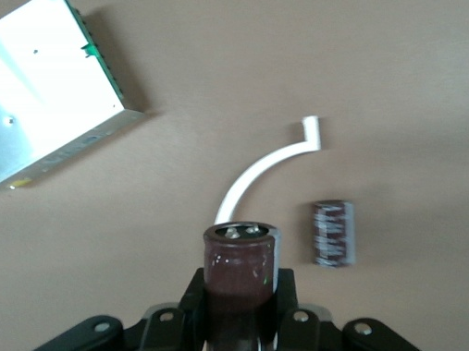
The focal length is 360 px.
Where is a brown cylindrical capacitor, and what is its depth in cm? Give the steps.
Position in the image: (240, 249)
Edge pixels: (206, 303), (271, 303)
Apparent size = 271 - 206 = 65 px
True size ≈ 2.4 cm
Distance from the camera = focal length * true size / apparent size = 360 * 2.4 / 65 = 13.3 cm
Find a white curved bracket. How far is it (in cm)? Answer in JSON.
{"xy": [311, 144], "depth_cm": 25.8}
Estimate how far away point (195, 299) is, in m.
0.133
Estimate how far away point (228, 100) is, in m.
0.285
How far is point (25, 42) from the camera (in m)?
0.252
